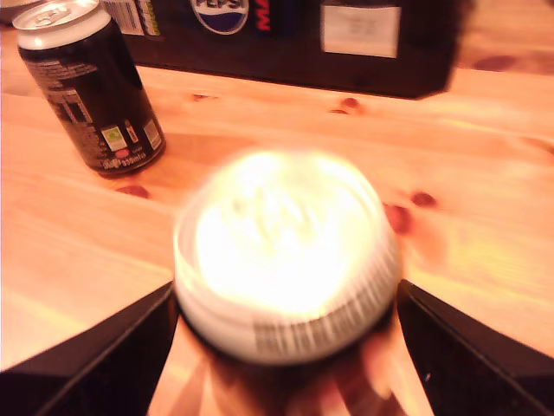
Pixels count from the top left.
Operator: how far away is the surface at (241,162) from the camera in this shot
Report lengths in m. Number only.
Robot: 0.12
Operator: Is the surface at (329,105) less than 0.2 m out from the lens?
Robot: no
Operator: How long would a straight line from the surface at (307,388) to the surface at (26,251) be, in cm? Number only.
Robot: 21
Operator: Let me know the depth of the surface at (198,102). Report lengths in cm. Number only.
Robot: 38
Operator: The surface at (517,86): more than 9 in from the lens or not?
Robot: yes
